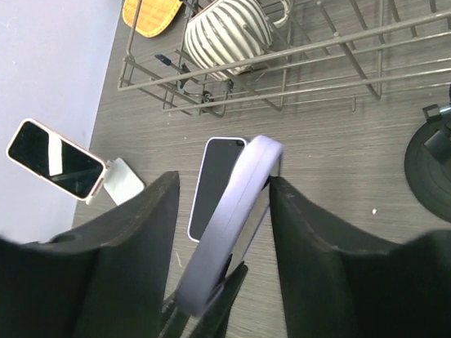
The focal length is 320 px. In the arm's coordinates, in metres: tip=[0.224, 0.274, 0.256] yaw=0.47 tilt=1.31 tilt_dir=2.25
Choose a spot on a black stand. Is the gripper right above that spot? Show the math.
Black stand: pixel (448, 185)
Spot straight below the gripper: (371, 230)
Error right in the picture ≈ 0.075 m
Error up in the picture ≈ 0.033 m
Picture right, in the arm's axes = (cos(yaw), sin(yaw)) = (cos(0.47), sin(0.47)) = (0.892, 0.453)
Picture up, in the arm's axes = (-sin(yaw), cos(yaw)) = (-0.453, 0.892)
Move = error right · picture right + error up · picture up = 0.075 · (0.892, 0.453) + 0.033 · (-0.453, 0.892) = (0.052, 0.063) m
Goal = tip + move = (0.224, 0.274) + (0.052, 0.063) = (0.276, 0.337) m
Distance to move = √(0.052² + 0.063²) = 0.082 m
Lined up (within 0.02 m)? 0.082 ≥ 0.02, so no
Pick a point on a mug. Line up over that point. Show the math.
Mug: pixel (221, 34)
Spot straight below the gripper: (371, 230)
Error right in the picture ≈ -0.084 m
Error up in the picture ≈ 0.196 m
Picture right, in the arm's axes = (cos(yaw), sin(yaw)) = (cos(0.47), sin(0.47)) = (0.892, 0.453)
Picture up, in the arm's axes = (-sin(yaw), cos(yaw)) = (-0.453, 0.892)
Move = error right · picture right + error up · picture up = -0.084 · (0.892, 0.453) + 0.196 · (-0.453, 0.892) = (-0.164, 0.137) m
Goal = tip + move = (0.224, 0.274) + (-0.164, 0.137) = (0.060, 0.411) m
Distance to move = √((-0.164)² + 0.137²) = 0.214 m
Lined up before the move (within 0.02 m)? 0.214 ≥ 0.02, so no
